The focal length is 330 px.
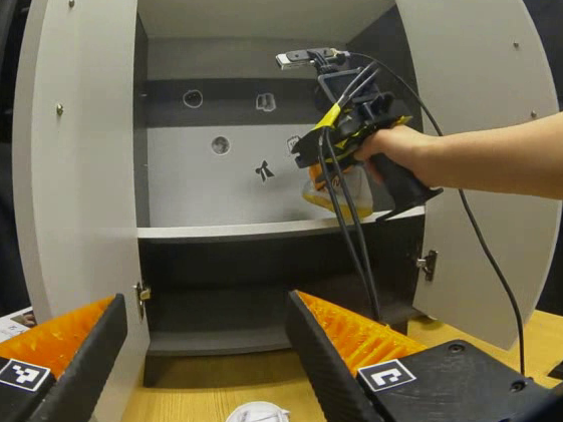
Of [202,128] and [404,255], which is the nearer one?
[404,255]

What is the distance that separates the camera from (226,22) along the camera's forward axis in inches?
21.13

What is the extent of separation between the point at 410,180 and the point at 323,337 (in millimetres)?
225

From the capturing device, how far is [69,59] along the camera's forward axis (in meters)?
0.166

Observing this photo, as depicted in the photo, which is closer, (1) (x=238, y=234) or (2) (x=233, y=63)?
(1) (x=238, y=234)

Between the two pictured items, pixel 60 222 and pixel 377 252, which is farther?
pixel 377 252

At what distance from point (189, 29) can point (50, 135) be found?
55.3 centimetres

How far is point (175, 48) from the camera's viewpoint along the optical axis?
23.19 inches

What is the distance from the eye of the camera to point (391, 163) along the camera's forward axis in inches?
12.18

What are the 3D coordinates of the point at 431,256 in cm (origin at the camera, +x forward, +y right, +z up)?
(48.1, 24.5, -9.0)

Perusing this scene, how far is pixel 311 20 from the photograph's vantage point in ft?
1.797

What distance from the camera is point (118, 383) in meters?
0.254

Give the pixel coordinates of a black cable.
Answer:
(365, 264)

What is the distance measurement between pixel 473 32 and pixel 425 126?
19.7cm

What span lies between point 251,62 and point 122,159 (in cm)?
45.6

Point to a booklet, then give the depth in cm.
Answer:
(3,326), 38.7 cm

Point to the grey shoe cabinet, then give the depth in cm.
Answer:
(259, 5), 47.4 cm

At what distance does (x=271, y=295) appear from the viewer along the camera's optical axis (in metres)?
0.618

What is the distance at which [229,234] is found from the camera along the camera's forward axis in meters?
0.411

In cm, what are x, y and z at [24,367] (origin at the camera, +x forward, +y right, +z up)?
(6.3, -7.2, -6.0)
